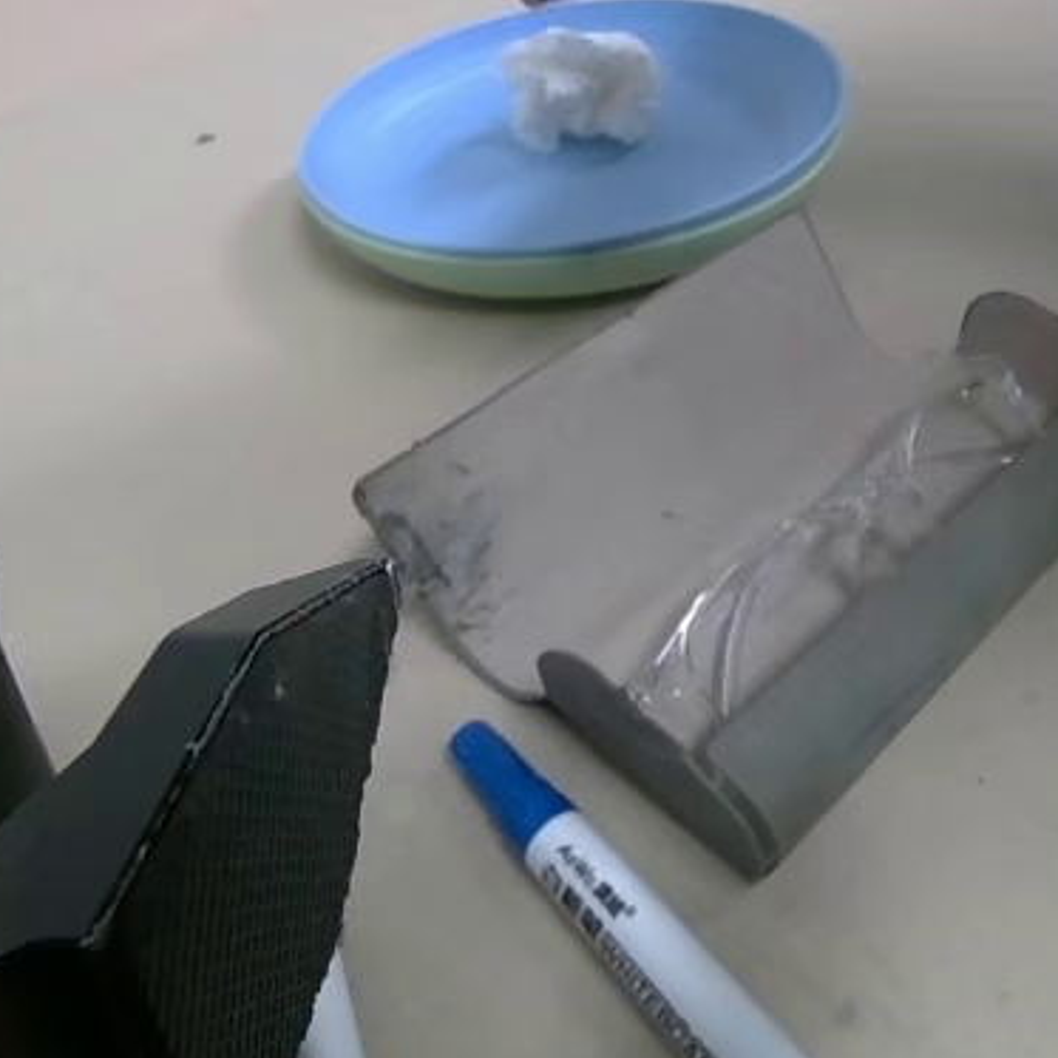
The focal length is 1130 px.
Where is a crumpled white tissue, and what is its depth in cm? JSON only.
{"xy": [571, 78], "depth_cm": 39.3}
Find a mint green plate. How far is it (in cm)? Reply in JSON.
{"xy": [599, 265], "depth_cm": 33.2}
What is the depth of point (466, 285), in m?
0.34
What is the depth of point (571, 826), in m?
0.20
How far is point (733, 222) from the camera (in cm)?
34.2
